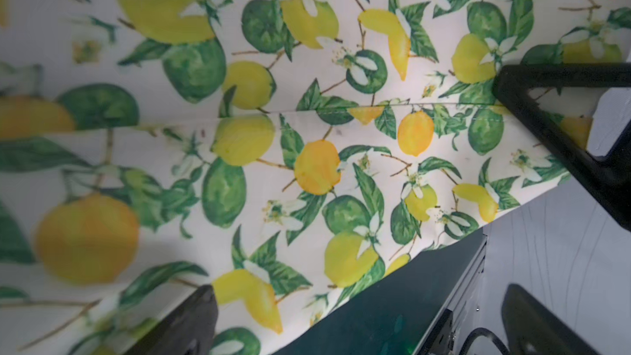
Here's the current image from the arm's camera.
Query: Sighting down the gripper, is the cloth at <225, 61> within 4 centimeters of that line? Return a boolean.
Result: false
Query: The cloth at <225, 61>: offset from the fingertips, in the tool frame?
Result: left: 4.6 centimeters, up: 6.4 centimeters and forward: 4.4 centimeters
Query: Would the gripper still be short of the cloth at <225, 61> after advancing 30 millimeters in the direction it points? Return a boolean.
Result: true
